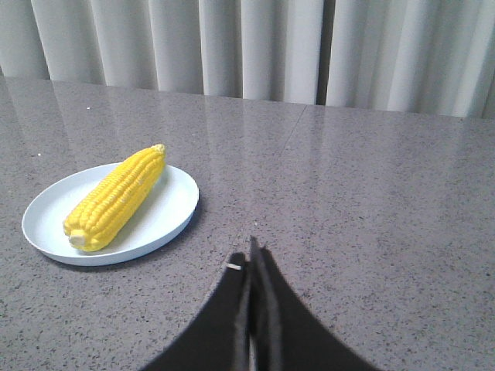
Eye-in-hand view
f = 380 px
### Would the corn get closer to the centre if the camera's view shifted left?
A. yes B. no
A

### Should a rope on the corn be pulled rightwards to centre it in the frame?
A. yes B. no
A

